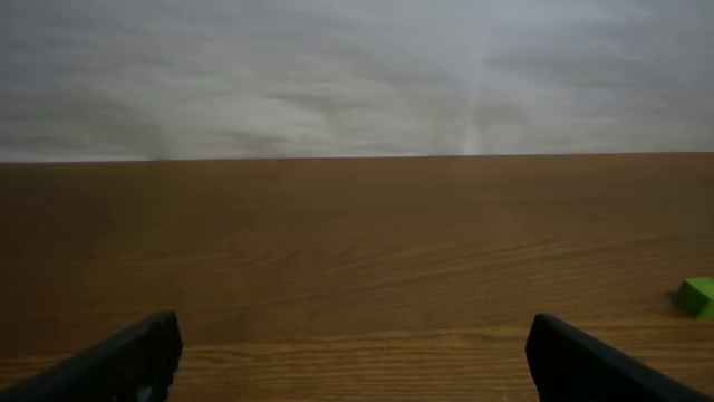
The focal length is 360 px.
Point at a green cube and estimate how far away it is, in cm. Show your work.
Location: (695, 295)
Edges: (695, 278), (695, 316)
Span in the image = 316 - 278 = 38 px
Real span ~ 3.5 cm
Depth = focal length * real span / span in the image = 360 * 3.5 / 38 = 33.2 cm
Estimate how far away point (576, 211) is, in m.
0.496
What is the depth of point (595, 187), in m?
0.562
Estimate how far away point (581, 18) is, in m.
0.566
